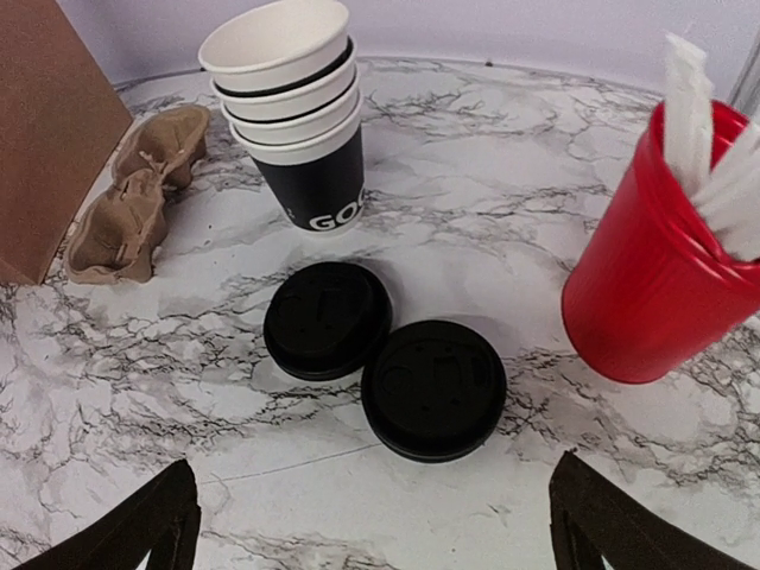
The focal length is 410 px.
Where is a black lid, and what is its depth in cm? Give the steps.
Position in the image: (434, 388)
Opposite edges: (391, 447), (479, 336)
Apparent span = sqrt((479 - 391)^2 + (447 - 336)^2) = 142 px
Physical span: about 8.3 cm
Depth = focal length * physical span / apparent span = 410 * 8.3 / 142 = 24.0 cm
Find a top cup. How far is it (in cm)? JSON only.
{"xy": [280, 42], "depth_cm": 23.5}
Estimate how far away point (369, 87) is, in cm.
41.8
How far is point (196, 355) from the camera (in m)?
0.286
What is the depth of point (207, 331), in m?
0.294
